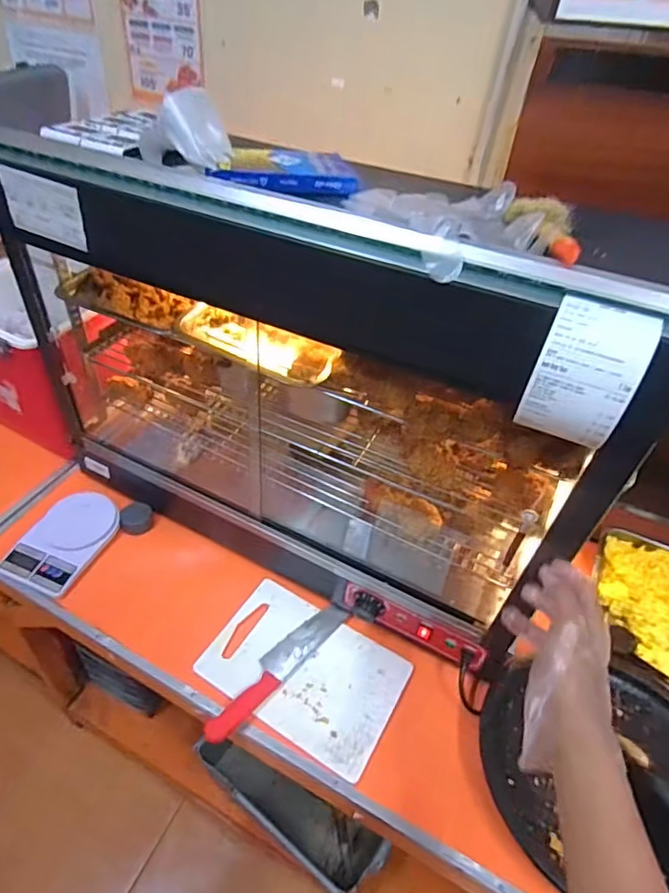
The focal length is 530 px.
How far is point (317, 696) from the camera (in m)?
0.868
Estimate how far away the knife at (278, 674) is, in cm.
87.0
